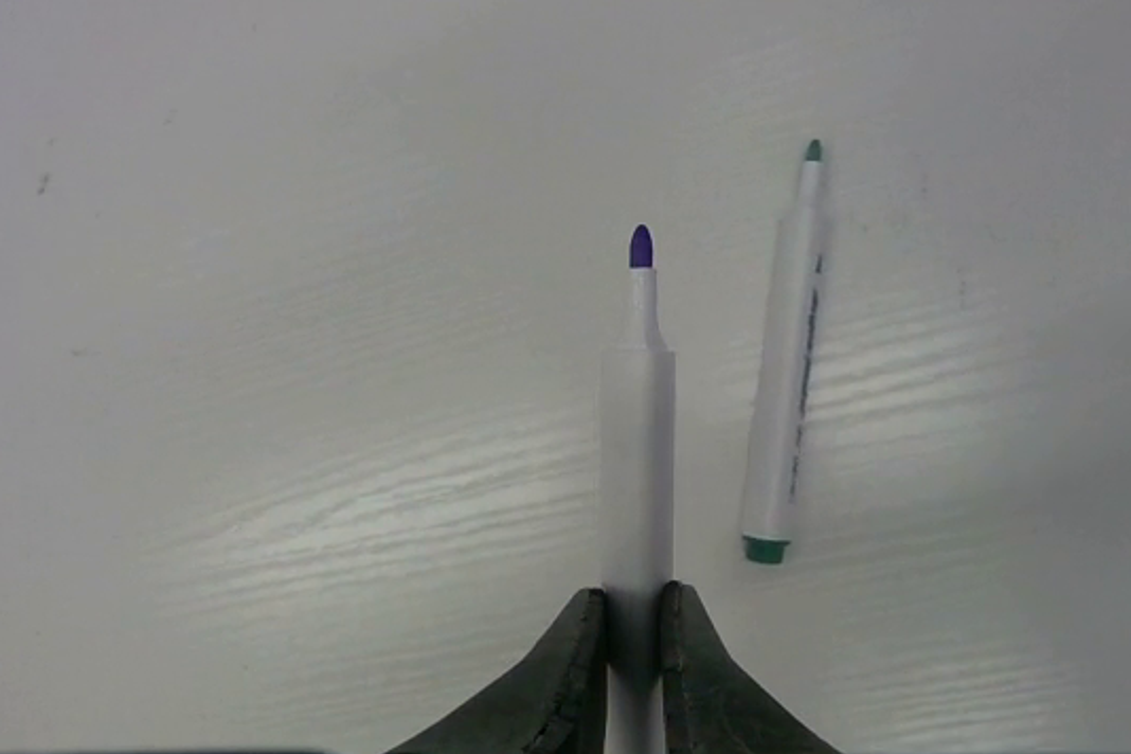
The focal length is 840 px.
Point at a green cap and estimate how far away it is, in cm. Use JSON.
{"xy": [763, 551], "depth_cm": 22.5}
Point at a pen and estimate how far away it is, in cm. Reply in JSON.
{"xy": [793, 301], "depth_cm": 22.0}
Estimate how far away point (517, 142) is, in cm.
22.9
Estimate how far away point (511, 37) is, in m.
0.228
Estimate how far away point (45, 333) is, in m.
0.243
